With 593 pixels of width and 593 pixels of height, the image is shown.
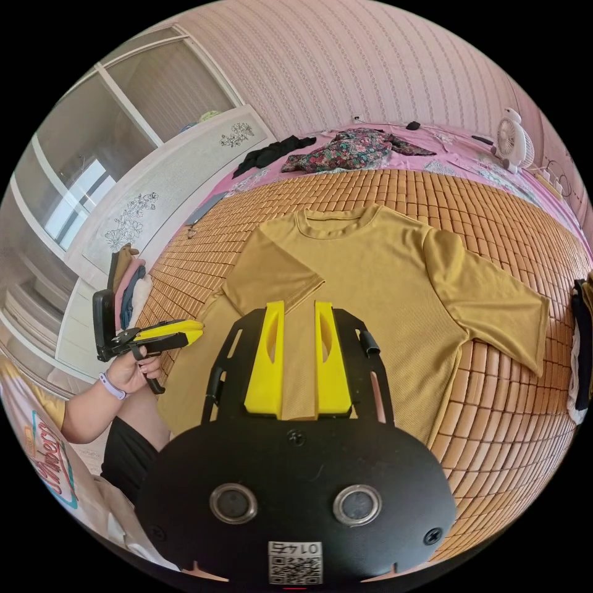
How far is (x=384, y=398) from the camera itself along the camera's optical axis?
5.9 centimetres

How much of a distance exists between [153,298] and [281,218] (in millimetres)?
541

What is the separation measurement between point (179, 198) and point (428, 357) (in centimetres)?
118.7

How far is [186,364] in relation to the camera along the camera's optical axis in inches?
10.70

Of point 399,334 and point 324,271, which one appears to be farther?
point 324,271

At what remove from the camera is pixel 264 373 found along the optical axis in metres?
0.070

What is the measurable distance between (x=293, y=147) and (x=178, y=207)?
0.743m

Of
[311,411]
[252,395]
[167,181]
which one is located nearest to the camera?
[252,395]

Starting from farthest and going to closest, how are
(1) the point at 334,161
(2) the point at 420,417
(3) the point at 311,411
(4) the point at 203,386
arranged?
(1) the point at 334,161 > (4) the point at 203,386 > (3) the point at 311,411 > (2) the point at 420,417

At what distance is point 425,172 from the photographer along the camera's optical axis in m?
0.290

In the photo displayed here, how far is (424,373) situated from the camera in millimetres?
142

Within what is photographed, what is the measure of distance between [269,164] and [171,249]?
2.231 feet

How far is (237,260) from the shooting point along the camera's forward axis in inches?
14.10

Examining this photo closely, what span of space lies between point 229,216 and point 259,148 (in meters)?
1.003

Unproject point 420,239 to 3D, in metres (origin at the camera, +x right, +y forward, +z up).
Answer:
(0.183, 0.210, 0.093)

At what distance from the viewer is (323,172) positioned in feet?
1.480

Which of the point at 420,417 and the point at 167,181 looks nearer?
the point at 420,417

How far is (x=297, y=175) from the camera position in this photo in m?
0.513

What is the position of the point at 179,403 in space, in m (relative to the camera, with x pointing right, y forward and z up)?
(-0.212, 0.237, -0.181)

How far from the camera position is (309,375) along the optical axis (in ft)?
0.624

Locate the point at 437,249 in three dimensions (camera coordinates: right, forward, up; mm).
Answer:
(197, 191, 74)

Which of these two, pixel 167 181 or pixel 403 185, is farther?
pixel 167 181

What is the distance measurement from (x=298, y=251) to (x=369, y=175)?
30.2 centimetres
